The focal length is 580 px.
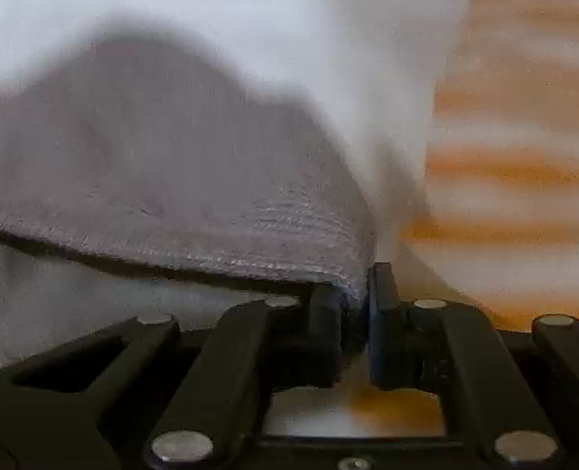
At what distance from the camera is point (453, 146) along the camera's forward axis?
0.206 meters

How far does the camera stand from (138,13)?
333mm

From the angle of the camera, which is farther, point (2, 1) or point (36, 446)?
point (2, 1)

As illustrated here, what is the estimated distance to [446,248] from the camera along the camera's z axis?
6.90 inches

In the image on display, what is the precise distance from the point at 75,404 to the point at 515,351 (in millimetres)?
64

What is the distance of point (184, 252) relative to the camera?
0.147 meters

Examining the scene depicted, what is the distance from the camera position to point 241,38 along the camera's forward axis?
0.945ft

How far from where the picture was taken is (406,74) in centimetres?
24.1

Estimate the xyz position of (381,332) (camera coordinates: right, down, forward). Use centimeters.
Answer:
(1.7, 1.8, 10.5)

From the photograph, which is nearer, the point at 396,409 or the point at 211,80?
the point at 396,409

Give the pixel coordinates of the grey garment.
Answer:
(133, 162)

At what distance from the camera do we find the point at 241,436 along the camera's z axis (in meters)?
0.065

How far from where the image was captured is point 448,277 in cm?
16.8

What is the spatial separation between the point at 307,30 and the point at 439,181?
0.428 feet

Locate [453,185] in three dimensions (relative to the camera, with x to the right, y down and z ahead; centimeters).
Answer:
(5.6, -1.6, 19.3)

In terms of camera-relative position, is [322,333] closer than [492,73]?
Yes

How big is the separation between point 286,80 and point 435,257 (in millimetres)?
118

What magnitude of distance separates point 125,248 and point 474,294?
0.322ft
